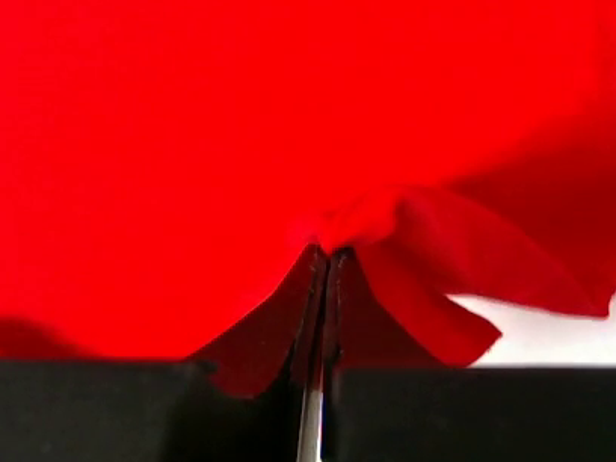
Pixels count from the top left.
Point (30,175) is how far from the camera?
Answer: about 0.329 m
Point (579,225) is how far from the camera?
Answer: about 0.250 m
Point (123,2) is how far from the camera?
Answer: about 0.291 m
Point (133,245) is how far from the camera?
Answer: about 0.334 m
